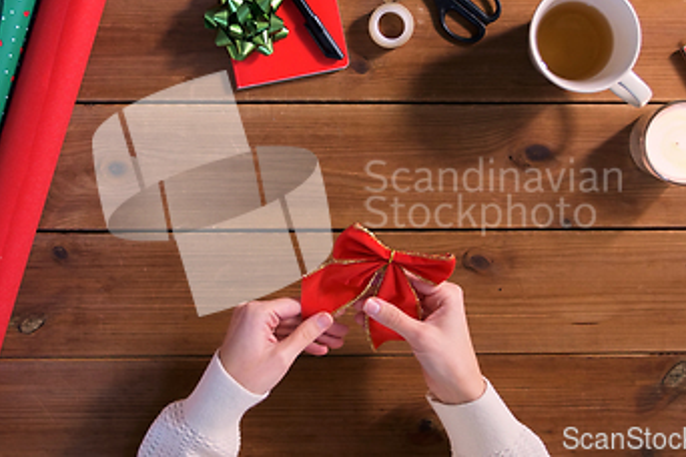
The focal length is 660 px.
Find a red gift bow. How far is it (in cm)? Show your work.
Location: (372, 279)
Edge pixels: (303, 285), (454, 267)
Apparent span = sqrt((454 - 303)^2 + (285 - 267)^2) = 152 px
Physical span ≈ 11.7 cm
Depth = focal length * physical span / apparent span = 660 * 11.7 / 152 = 50.8 cm
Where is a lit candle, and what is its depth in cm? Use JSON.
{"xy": [678, 143], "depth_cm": 56.1}
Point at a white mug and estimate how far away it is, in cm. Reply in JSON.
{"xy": [620, 41], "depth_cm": 53.7}
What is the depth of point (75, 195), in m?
0.58
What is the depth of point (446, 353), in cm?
51.7
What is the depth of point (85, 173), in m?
0.58
